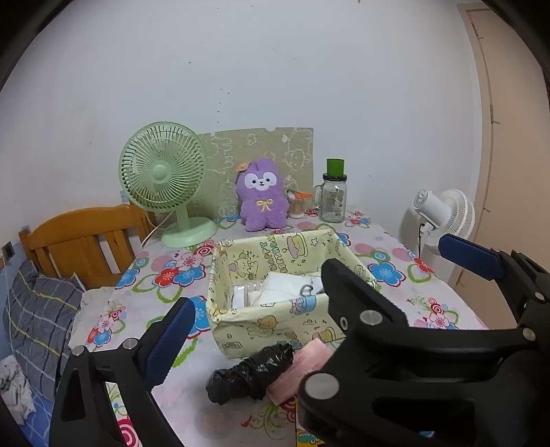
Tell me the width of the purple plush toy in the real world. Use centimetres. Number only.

12.0

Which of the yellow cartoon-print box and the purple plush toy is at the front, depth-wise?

yellow cartoon-print box

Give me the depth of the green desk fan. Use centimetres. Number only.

38.3

